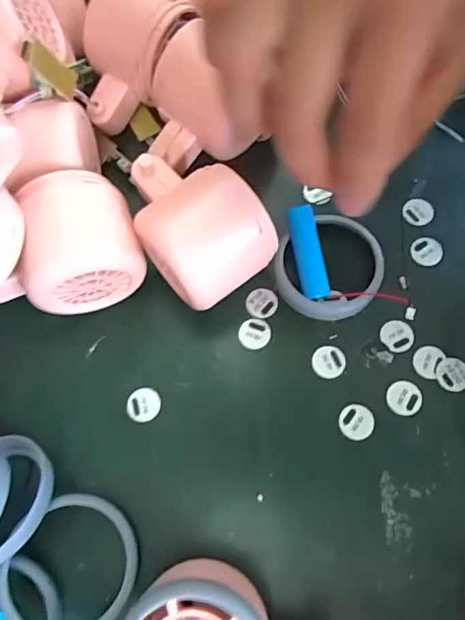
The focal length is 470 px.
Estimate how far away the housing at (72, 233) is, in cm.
23.3
